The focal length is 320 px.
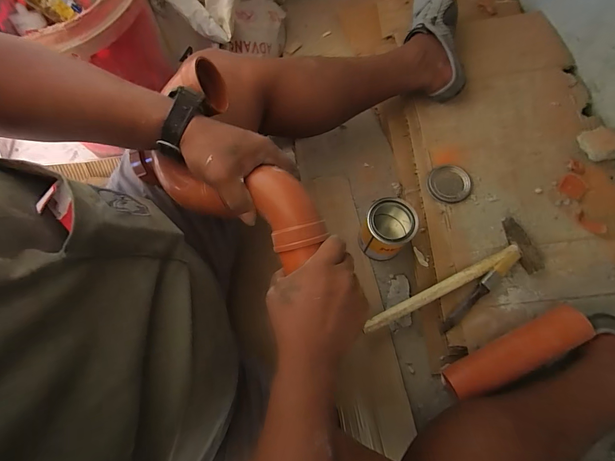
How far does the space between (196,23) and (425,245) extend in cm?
58.4

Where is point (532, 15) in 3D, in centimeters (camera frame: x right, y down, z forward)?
(49.7, -47.4, 69.4)

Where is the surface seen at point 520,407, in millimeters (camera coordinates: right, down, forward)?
(273, 227, 400)

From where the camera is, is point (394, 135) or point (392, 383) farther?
point (394, 135)

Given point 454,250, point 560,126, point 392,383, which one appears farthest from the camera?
point 560,126

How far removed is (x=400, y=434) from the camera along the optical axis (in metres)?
0.510

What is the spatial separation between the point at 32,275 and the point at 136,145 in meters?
0.196

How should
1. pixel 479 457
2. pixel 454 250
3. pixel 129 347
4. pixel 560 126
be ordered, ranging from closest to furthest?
1. pixel 129 347
2. pixel 479 457
3. pixel 454 250
4. pixel 560 126

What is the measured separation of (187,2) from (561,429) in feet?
2.883

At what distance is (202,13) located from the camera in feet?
1.930

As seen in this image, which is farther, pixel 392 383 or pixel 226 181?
pixel 392 383

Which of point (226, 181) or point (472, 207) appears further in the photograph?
point (472, 207)

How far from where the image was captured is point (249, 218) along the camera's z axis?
1.132 feet

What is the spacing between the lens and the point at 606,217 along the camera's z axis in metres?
0.539

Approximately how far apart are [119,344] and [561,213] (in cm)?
67.1

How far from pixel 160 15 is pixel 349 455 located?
2.601ft

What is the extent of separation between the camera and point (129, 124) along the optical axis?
31.5cm

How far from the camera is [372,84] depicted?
0.559 m

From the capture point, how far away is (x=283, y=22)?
75.8 centimetres

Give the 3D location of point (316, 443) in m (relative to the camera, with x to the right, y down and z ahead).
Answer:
(0.007, 0.163, 0.239)

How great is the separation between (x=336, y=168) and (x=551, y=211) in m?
0.395

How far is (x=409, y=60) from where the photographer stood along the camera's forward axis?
56.3 centimetres

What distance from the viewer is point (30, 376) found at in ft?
0.568
